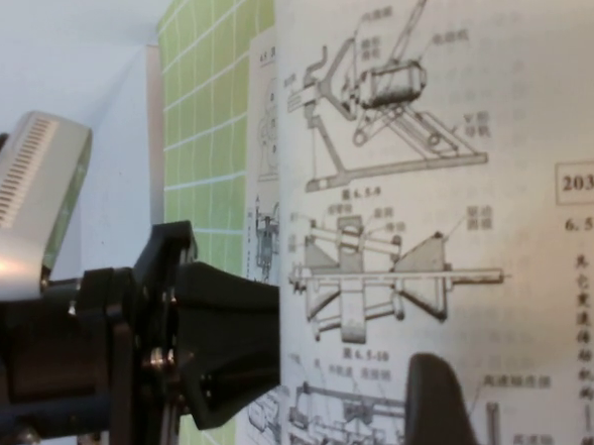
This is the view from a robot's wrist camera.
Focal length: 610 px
Roughly how far is the surface at x=318, y=393 from the surface at x=504, y=302 in the actual scene?
A: 12 centimetres
B: 6 centimetres
C: 23 centimetres
B
What's the z-distance of the surface at x=137, y=59 from the camera?
A: 118 centimetres
B: 36 centimetres
C: 20 centimetres
D: 65 centimetres
D
How much distance separates the camera from the surface at x=106, y=173?
A: 53 centimetres
B: 93 centimetres
B
I'd like to know the distance between the surface at x=308, y=201 and the surface at x=106, y=173.
A: 19 centimetres
B: 31 centimetres
C: 50 centimetres
D: 81 centimetres
D
How much distance separates the camera from the surface at x=118, y=43?
A: 61 centimetres
B: 86 centimetres
A
whats closer to the camera the surface at x=88, y=390 or the surface at x=308, y=201
A: the surface at x=308, y=201
B: the surface at x=88, y=390
A
